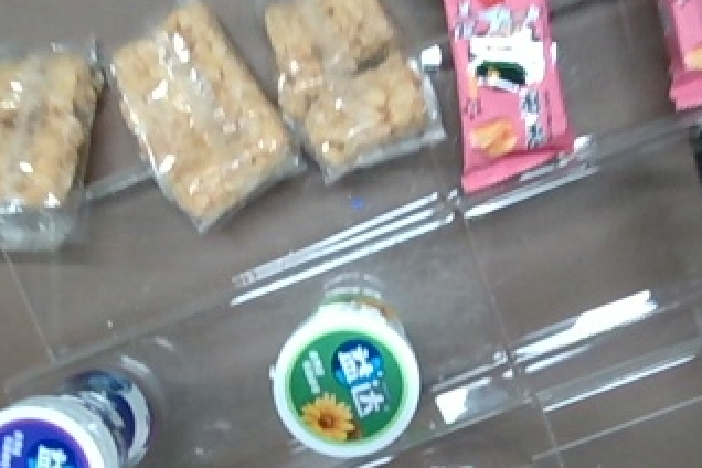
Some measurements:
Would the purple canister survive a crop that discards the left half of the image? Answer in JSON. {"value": "no"}
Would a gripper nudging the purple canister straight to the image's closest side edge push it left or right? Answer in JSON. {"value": "left"}
